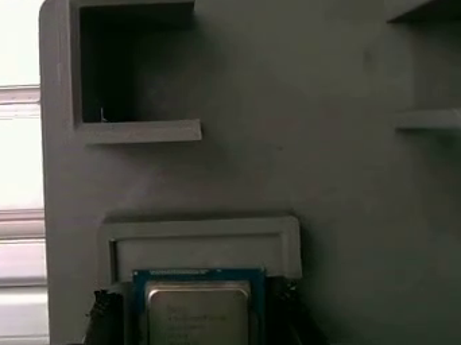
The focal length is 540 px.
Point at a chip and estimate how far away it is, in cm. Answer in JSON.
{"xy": [200, 316], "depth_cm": 14.9}
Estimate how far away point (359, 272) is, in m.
0.163
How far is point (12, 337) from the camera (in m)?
0.172
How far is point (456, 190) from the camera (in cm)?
16.3
